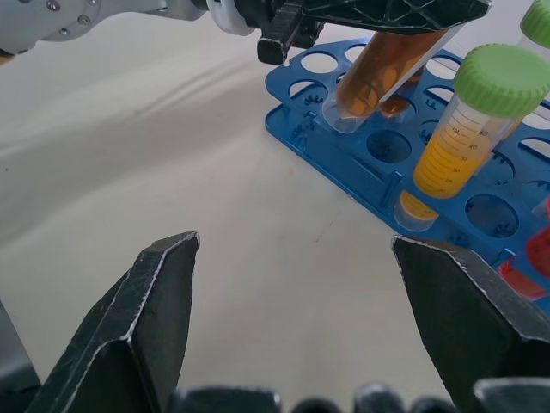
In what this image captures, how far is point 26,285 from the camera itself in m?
0.21

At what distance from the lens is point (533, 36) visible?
0.17 metres

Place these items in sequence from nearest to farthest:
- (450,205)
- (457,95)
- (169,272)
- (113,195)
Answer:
(169,272), (457,95), (450,205), (113,195)

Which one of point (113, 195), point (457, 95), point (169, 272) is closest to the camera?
point (169, 272)

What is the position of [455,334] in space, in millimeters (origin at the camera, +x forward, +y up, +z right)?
(73, -28, 40)

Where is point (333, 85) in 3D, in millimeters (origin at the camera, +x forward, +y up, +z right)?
(243, 86, 45)

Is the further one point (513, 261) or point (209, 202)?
point (209, 202)

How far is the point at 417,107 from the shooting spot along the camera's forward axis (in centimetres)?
23.4

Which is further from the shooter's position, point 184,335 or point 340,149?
point 340,149

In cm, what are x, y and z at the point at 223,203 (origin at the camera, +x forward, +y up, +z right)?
(24.6, 0.2, -3.5)

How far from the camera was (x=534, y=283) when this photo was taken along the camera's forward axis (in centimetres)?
18.4

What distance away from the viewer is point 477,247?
190 millimetres

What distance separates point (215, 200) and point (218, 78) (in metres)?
0.14

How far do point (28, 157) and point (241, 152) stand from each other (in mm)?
170

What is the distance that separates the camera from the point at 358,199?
246 mm

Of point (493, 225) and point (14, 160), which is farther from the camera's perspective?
point (14, 160)

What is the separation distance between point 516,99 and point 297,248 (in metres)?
0.14

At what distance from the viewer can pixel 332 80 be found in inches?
9.67

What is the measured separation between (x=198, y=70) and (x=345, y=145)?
0.592ft

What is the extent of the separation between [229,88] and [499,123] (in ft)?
0.75

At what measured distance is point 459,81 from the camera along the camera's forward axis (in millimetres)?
145

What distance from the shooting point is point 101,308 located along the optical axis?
0.06 metres

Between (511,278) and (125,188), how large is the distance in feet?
0.85
